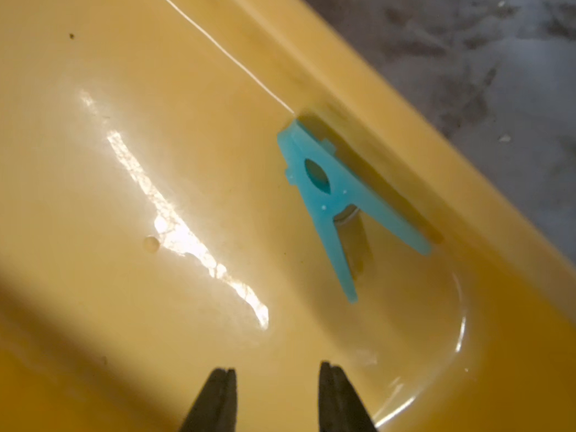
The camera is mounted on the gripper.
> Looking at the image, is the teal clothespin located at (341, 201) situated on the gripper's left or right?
From what I can see, right.
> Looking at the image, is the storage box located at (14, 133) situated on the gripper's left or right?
From what I can see, left.
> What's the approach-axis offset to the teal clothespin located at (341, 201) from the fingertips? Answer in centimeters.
Close to 3.4 centimeters.
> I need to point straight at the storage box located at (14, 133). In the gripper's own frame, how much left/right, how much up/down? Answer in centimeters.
Shift 8.8 centimeters left and 4.5 centimeters up.
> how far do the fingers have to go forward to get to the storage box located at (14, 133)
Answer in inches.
Roughly 2.0 inches.
